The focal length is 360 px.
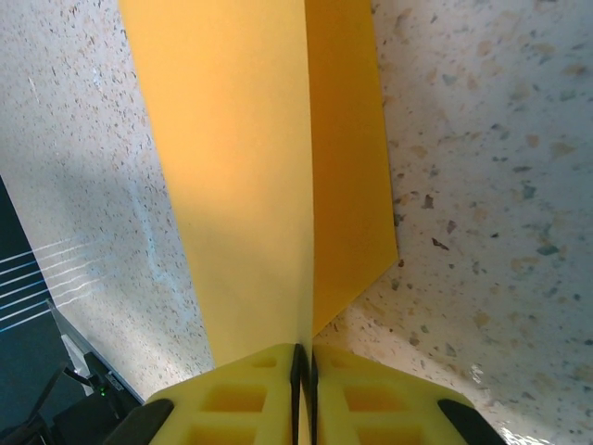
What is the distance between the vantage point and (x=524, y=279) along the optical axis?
0.072 metres

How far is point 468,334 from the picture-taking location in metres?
0.086

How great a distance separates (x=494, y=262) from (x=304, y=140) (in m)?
0.050

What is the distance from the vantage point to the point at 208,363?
20.6 cm

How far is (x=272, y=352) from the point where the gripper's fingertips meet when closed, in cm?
1.4

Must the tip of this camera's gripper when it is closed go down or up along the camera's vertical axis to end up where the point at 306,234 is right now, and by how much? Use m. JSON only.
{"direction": "up", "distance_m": 0.033}

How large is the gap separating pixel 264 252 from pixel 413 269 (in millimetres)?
46

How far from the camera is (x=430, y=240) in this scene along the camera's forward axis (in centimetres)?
8.4

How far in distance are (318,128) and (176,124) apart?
0.073m

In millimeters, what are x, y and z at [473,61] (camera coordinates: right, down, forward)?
(32, -30, 66)

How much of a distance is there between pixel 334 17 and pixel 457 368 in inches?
3.41

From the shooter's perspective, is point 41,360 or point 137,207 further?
point 41,360

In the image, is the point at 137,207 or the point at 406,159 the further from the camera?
the point at 137,207

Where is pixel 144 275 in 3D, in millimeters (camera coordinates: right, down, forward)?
(-98, 32, 231)

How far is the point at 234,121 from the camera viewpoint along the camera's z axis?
0.338ft

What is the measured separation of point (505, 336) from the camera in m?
0.079

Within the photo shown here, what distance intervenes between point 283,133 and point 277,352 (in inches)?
2.06

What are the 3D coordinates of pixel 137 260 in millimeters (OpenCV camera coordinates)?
(-102, 22, 229)

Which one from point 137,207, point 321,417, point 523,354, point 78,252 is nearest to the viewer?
point 321,417

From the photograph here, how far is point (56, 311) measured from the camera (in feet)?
1.975

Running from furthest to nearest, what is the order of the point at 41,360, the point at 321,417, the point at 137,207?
the point at 41,360
the point at 137,207
the point at 321,417

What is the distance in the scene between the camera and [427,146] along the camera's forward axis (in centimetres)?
7.7

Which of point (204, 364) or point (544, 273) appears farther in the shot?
point (204, 364)

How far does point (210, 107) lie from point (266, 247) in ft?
0.151

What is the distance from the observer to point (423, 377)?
99mm

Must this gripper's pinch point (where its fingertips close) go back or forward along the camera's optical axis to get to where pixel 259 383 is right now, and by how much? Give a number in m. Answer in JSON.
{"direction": "back", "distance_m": 0.023}

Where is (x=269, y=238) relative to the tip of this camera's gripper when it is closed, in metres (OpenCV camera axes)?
(-0.010, -0.031, 0.016)
